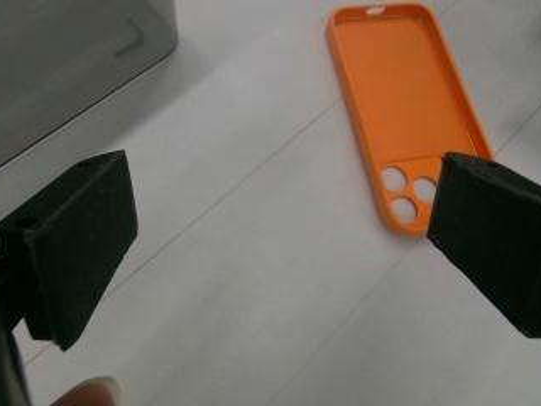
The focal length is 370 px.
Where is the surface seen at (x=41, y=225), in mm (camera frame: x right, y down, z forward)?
(-41, 4, 64)

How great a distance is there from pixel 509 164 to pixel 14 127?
0.297 m

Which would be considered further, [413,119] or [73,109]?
[413,119]

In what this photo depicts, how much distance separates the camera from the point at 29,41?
8.34 inches

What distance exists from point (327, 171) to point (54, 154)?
154mm

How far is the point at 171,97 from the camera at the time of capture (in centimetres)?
21.7

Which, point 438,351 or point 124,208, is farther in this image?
point 438,351

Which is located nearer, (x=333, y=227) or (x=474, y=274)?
(x=474, y=274)

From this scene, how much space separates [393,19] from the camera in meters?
0.255

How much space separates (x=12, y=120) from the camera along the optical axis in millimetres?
197

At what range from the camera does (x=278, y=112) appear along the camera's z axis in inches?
8.84

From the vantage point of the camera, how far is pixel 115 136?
20.5 cm

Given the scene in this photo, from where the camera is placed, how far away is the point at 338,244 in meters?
0.208

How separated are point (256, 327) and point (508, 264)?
5.32 inches

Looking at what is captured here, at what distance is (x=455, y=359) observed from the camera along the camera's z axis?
0.200 metres

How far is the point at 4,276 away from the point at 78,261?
0.044 feet

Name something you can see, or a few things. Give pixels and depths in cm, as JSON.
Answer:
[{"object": "box", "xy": [9, 76], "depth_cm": 20.4}, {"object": "phone case", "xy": [409, 110], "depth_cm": 23.5}]

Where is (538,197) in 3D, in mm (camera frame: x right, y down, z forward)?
(52, -1, 72)
